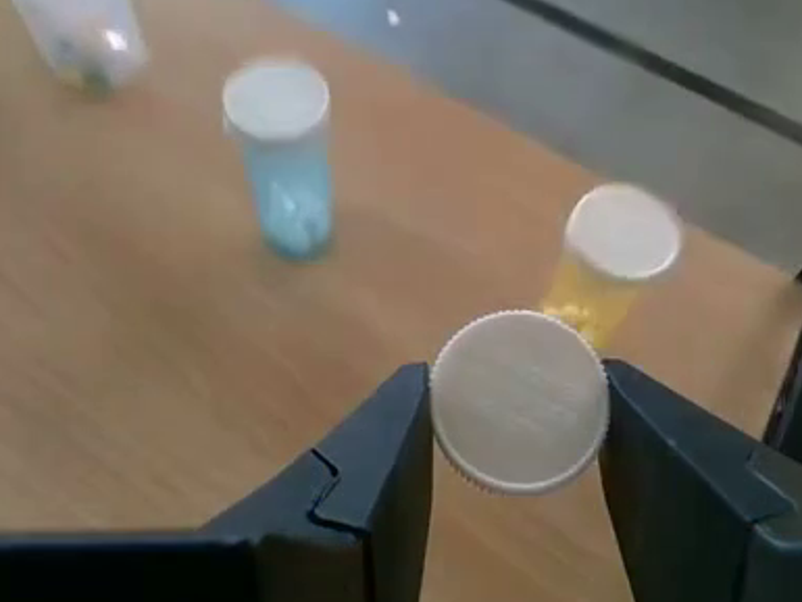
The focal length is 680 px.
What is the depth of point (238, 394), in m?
0.19
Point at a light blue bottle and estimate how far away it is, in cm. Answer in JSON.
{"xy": [273, 94], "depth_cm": 16.8}
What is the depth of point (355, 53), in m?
0.27
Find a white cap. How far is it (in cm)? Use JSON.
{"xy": [519, 394], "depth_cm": 9.6}
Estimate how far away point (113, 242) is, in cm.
21.4
